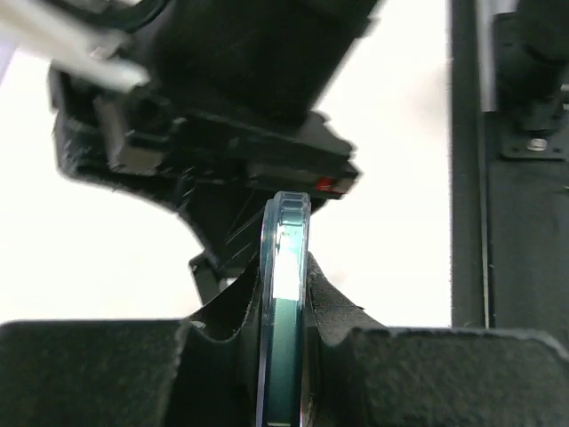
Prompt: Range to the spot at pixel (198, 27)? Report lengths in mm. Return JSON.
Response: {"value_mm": 90}

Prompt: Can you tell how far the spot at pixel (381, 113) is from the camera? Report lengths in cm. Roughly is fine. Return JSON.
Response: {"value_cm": 36}

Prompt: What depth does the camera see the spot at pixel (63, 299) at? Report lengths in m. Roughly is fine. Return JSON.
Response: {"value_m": 0.38}

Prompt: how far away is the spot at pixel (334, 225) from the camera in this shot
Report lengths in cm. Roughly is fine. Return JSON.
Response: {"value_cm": 34}

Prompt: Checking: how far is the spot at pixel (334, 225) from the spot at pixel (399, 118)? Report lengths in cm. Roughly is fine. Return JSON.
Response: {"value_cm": 13}

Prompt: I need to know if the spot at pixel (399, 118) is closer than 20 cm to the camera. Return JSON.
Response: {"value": false}

